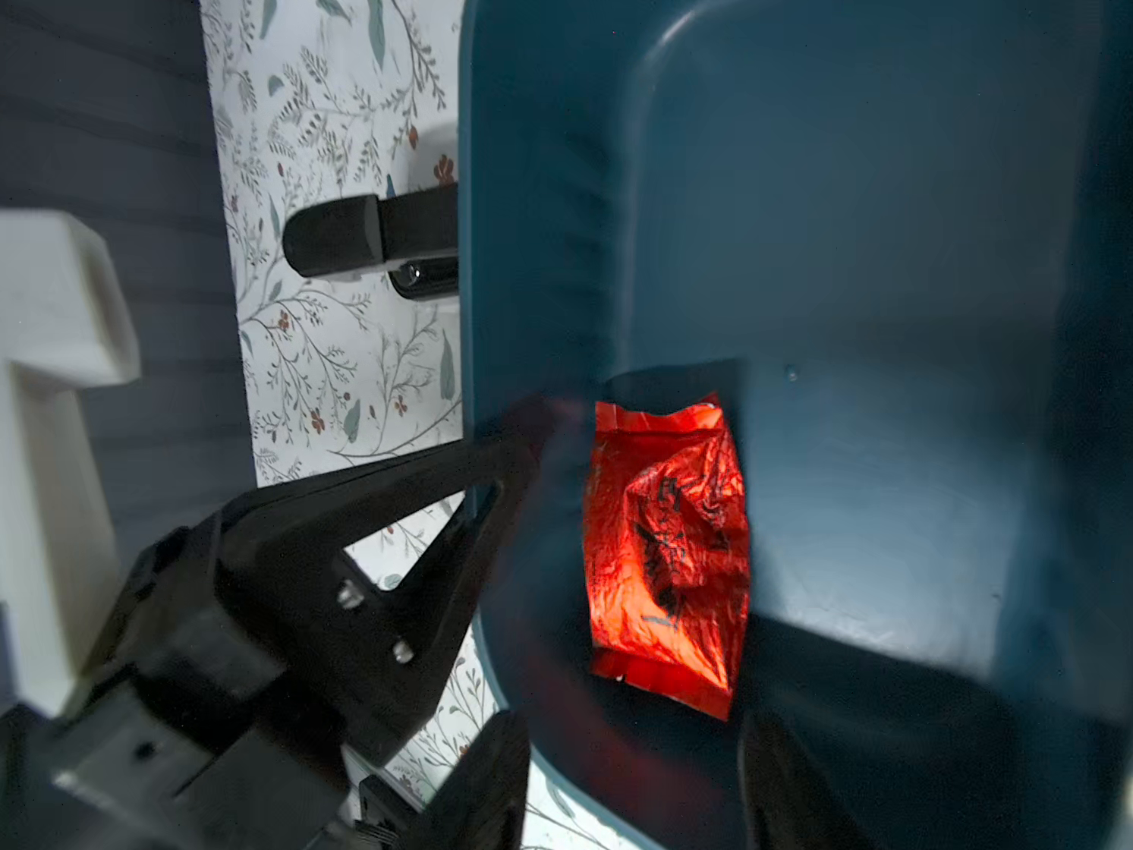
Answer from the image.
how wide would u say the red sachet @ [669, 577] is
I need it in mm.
The red sachet @ [669, 577]: about 57 millimeters.
